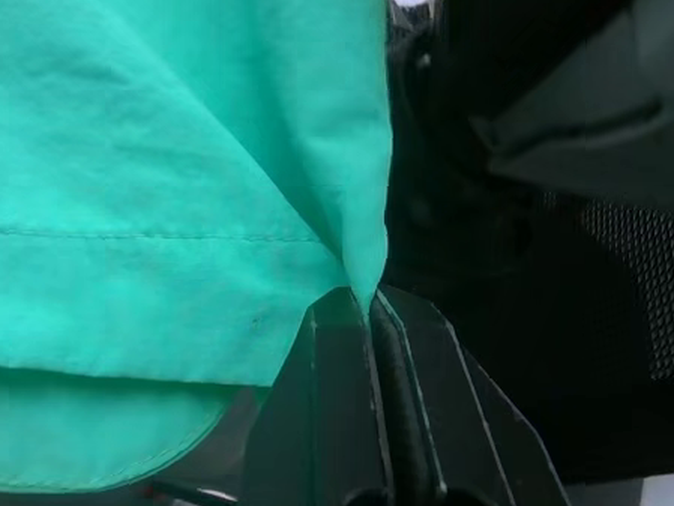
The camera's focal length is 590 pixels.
closer: point (258, 452) or point (14, 72): Point (258, 452).
point (367, 409) distance from lens: 67 mm.
range to point (62, 307): 93 mm.
farther one between point (323, 328) and point (48, 53): Point (48, 53).
